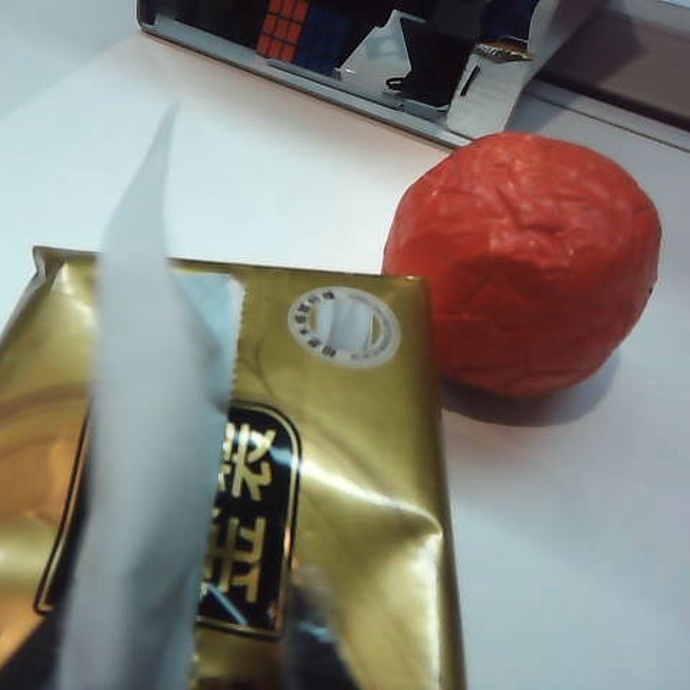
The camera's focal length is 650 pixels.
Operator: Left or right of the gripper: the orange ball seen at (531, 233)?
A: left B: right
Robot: B: right
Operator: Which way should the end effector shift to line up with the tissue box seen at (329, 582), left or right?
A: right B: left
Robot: A: right
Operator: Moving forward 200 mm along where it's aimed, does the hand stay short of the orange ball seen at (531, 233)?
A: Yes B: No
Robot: B: No
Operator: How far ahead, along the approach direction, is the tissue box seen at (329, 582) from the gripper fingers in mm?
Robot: 8 mm
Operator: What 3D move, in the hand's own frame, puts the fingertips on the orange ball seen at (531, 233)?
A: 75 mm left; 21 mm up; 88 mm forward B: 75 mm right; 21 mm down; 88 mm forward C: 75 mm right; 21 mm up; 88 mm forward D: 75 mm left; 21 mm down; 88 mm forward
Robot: C: 75 mm right; 21 mm up; 88 mm forward
